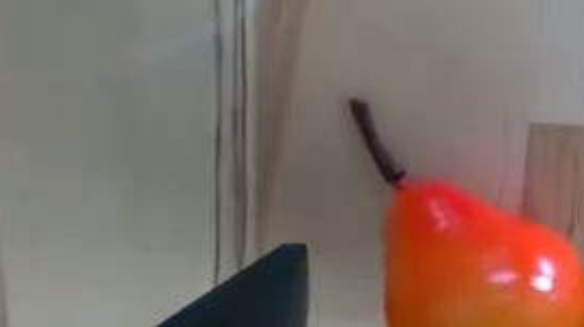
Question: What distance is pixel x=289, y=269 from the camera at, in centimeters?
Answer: 9.4

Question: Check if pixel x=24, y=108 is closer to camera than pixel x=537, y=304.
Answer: no

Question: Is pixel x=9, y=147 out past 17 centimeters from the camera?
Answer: no

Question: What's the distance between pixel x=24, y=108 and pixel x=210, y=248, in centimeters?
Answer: 3.7

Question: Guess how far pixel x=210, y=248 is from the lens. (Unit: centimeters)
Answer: 12.0

